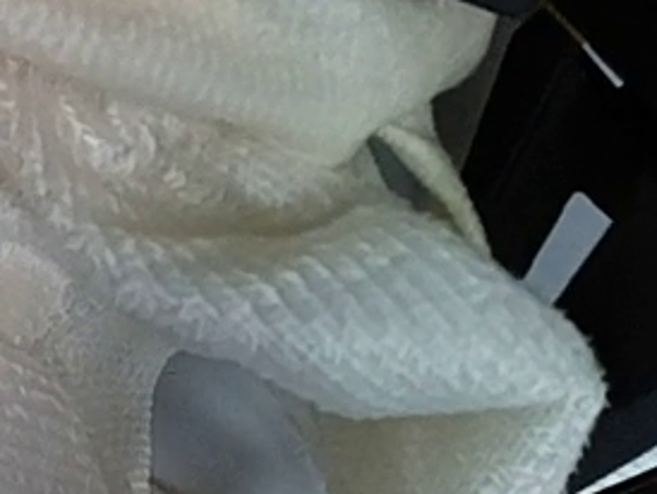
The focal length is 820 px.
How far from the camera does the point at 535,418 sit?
6.8 cm

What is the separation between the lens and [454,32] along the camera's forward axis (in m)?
0.071

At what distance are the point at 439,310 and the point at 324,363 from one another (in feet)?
0.035

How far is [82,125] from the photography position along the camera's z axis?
0.234 ft

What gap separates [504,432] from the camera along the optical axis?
0.068 meters

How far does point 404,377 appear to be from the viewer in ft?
0.219

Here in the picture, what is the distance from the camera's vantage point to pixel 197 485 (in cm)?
17.6

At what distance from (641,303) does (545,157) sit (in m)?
0.036

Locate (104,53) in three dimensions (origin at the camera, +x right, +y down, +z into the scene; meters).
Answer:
(-0.019, -0.016, 0.065)

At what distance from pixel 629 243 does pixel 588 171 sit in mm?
30

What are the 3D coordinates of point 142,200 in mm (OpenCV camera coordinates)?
(-17, -4, 73)

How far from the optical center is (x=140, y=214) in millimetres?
73

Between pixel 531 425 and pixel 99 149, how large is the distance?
0.149ft

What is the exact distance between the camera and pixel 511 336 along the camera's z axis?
6.6 cm

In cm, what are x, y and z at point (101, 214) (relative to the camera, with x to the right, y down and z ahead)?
(-2.1, -0.3, 7.3)

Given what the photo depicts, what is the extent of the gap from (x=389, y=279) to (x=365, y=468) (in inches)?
0.87

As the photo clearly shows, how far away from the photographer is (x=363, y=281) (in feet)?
0.218
